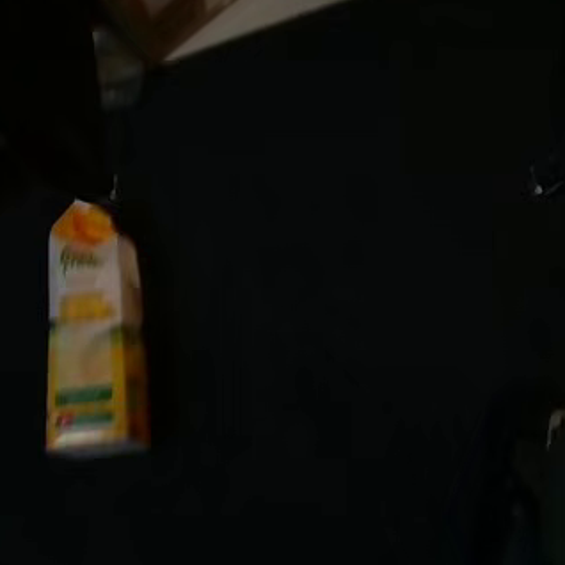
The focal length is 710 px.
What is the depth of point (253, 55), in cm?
74.0
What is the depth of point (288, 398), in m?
0.601
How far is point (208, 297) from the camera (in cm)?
64.6
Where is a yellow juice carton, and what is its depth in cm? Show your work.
Position in the image: (96, 361)
Opposite edges: (50, 328), (139, 328)
Size in the image = 139 - 50 = 89 px
Real size ≈ 7.1 cm
Depth = focal length · real size / size in the image = 710 · 7.1 / 89 = 56.6 cm
